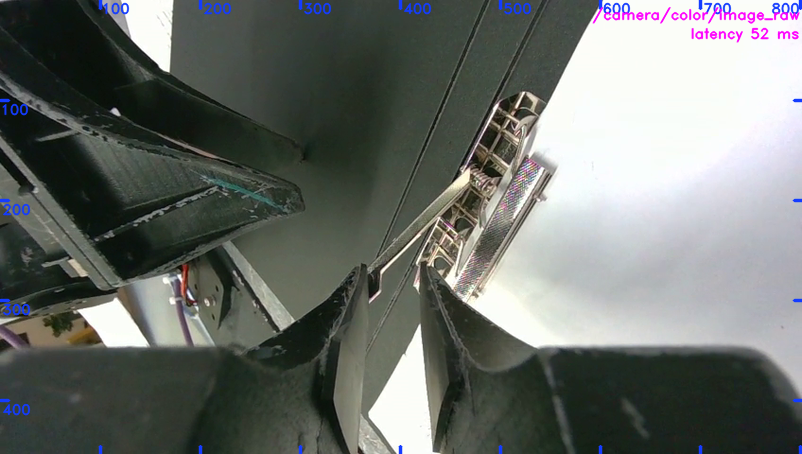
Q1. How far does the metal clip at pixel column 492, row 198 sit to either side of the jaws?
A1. right: 0.036m

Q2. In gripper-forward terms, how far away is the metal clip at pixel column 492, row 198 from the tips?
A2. roughly 0.021m

